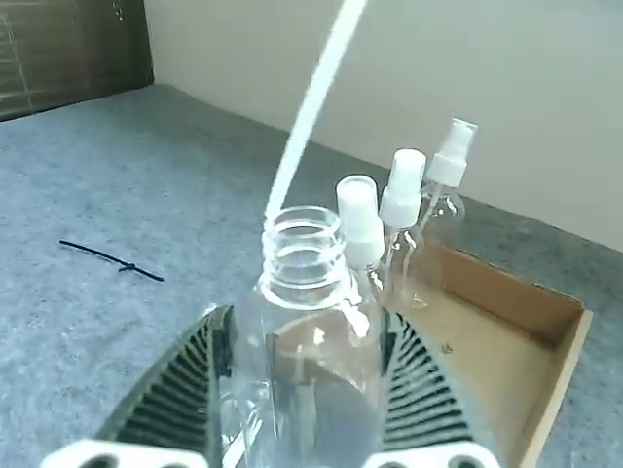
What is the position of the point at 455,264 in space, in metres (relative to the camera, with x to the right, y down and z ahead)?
(0.104, 0.024, 0.345)

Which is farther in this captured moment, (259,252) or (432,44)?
(432,44)

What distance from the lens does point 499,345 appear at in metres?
0.317

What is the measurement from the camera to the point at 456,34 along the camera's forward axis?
427mm

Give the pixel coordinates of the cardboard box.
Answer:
[506, 312]

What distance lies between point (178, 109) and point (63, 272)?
37.0 centimetres

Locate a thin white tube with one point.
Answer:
[311,108]

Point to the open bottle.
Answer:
[303,341]

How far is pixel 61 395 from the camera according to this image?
26.3 centimetres

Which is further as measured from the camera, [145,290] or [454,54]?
[454,54]

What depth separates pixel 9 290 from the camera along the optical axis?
0.331 meters

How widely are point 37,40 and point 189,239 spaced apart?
1.345 ft

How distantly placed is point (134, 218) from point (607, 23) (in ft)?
1.454

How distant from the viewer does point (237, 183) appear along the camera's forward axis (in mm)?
487

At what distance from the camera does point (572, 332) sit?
0.940ft

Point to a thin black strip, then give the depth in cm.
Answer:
(108, 257), 36.7 cm

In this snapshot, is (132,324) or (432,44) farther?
(432,44)

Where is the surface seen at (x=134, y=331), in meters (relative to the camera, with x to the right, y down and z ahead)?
(-0.130, 0.068, 0.306)

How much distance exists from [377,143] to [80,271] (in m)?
0.347

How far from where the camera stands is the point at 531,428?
0.784 ft

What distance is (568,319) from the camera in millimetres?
305
